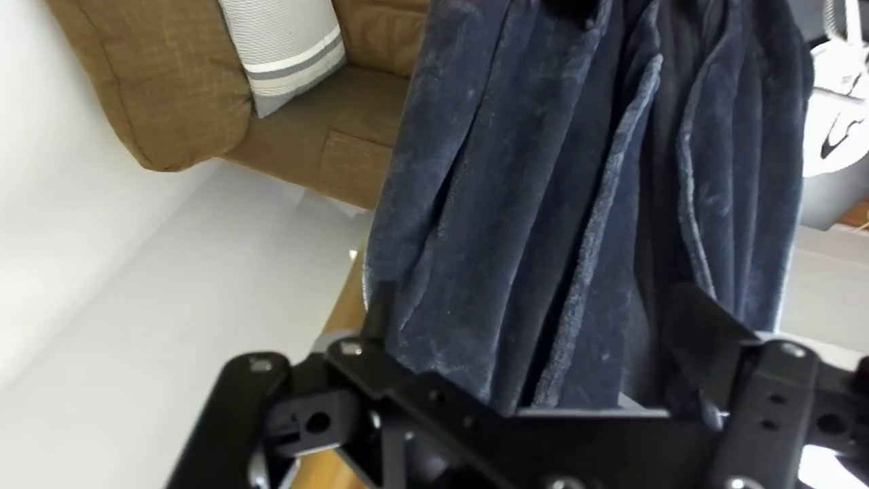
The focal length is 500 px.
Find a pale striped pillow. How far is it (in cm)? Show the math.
Pixel: (286, 47)
Edge pixels: (239, 59), (339, 25)
Size in the image = √((339 - 239)² + (59 - 25)²) = 106 px
True size ≈ 26.6 cm
Depth = focal length × true size / size in the image = 500 × 26.6 / 106 = 125.5 cm
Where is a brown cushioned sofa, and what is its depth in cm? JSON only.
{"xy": [170, 87], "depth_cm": 115.7}
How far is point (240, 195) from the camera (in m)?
1.75
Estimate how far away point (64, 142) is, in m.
1.24
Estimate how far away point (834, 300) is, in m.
1.45
